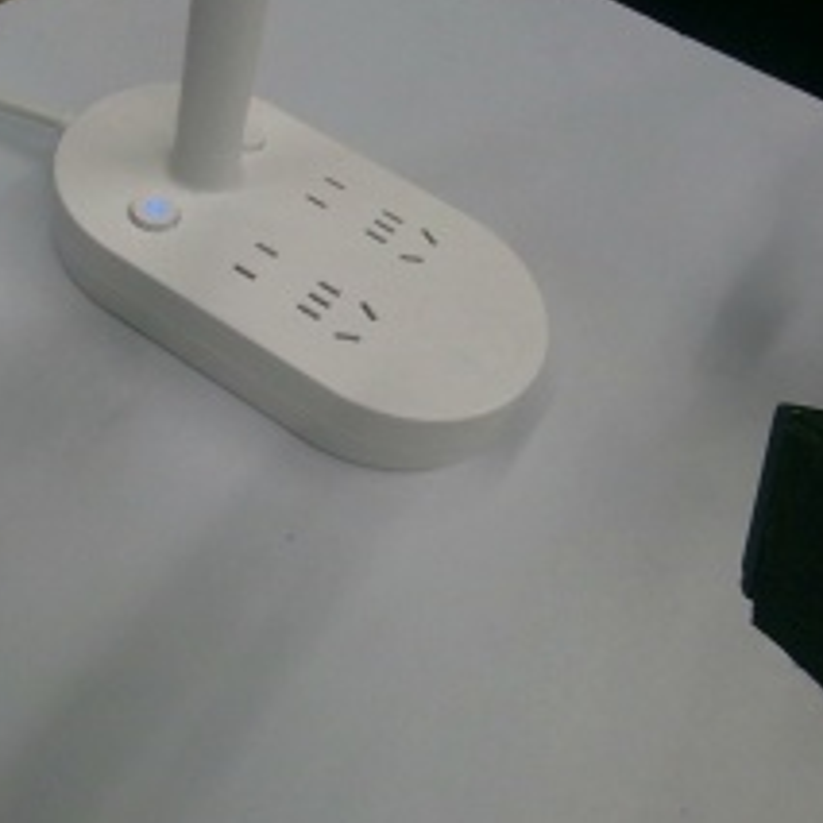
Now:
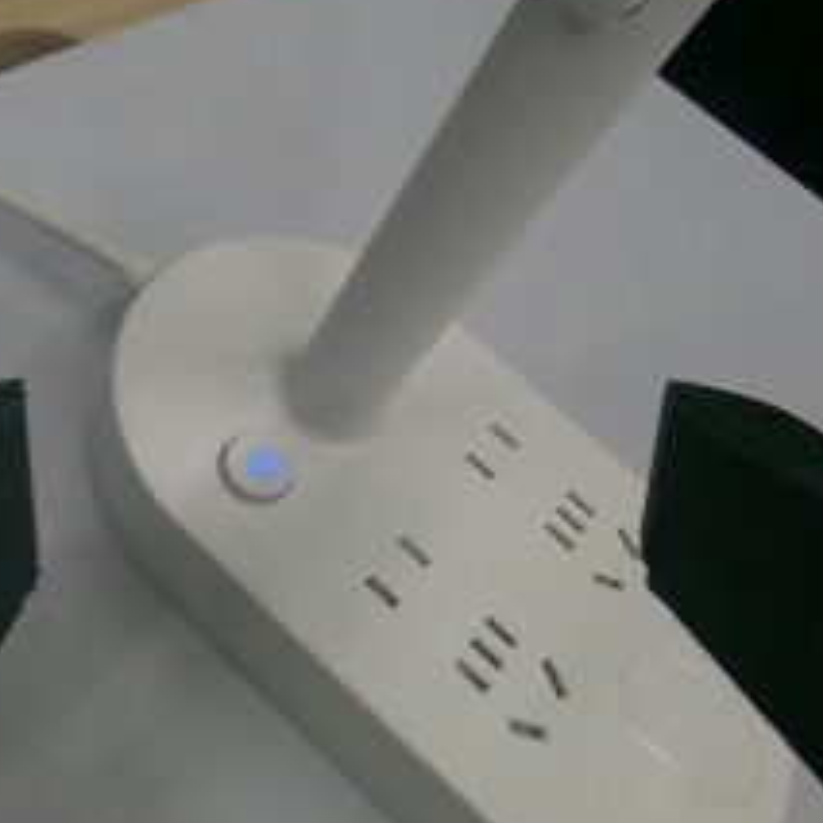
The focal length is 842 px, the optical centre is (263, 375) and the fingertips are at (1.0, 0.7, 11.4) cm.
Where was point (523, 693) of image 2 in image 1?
[345, 319]
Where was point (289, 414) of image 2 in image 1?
[175, 181]
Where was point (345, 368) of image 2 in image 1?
[194, 140]
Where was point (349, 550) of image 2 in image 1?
[221, 251]
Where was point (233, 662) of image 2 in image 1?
[155, 342]
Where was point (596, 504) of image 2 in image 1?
[405, 216]
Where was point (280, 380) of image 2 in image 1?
[167, 164]
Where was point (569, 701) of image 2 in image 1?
[379, 322]
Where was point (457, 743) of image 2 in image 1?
[297, 345]
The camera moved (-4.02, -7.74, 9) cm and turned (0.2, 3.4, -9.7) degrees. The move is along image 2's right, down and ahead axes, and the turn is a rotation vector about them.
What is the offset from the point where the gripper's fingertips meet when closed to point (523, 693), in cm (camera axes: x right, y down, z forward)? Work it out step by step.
Match in image 1: (345, 319)
Lens distortion: small
Corrected for the turn = (345, 319) rotated by (-0.2, -3.4, 9.7) degrees = (303, 333)
Parallax in y = 333 - 693 = -360 px
Pixels from centre = 333 - 375 = -42 px
Depth = (focal length × move down - pixels from centre × move ahead) / parallax = (842 × (-7.74) - (-42) × 9) / (-360) = (-6517.08 - (-378)) / (-360) = -6139.08 / (-360) = 17.1 cm
Right of the camera = (x - centre x) × depth / focal length = (523 - 263) × 17.1 / 842 = 5.3 cm
Down from the camera = (y - centre y) × depth / focal length = (693 - 375) × 17.1 / 842 = 6.5 cm
From the fingertips = (right, down, depth) - fingertips = (5.3, 6.5, 17.1) - (1.0, 0.7, 11.4) = (4.3, 5.8, 5.7) cm
Between the fingers? no
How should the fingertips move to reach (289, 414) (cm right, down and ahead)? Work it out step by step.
Match in image 1: (175, 181)
Lens distortion: small
Corrected for the turn = (175, 181) rotated by (-0.2, -3.4, 9.7) degrees = (158, 166)
Parallax in y = 166 - 414 = -248 px
Pixels from centre = 166 - 375 = -209 px
Depth = (focal length × move down - pixels from centre × move ahead) / parallax = (842 × (-7.74) - (-209) × 9) / (-248) = (-6517.08 - (-1881)) / (-248) = -4636.08 / (-248) = 18.7 cm
Right of the camera = (x - centre x) × depth / focal length = (289 - 263) × 18.7 / 842 = 0.6 cm
Down from the camera = (y - centre y) × depth / focal length = (414 - 375) × 18.7 / 842 = 0.9 cm
From the fingertips = (right, down, depth) - fingertips = (0.6, 0.9, 18.7) - (1.0, 0.7, 11.4) = (-0.4, 0.2, 7.3) cm
Between the fingers? no
